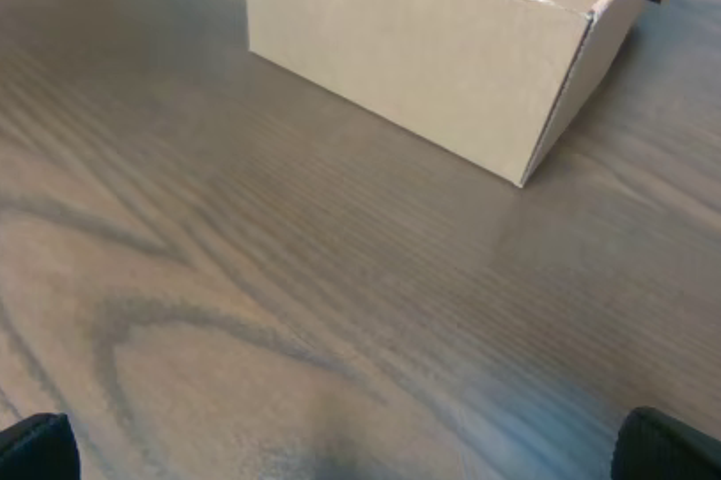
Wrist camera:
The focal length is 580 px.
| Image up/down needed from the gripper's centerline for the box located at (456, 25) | up |
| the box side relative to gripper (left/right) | right |
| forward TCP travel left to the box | 20.9cm |
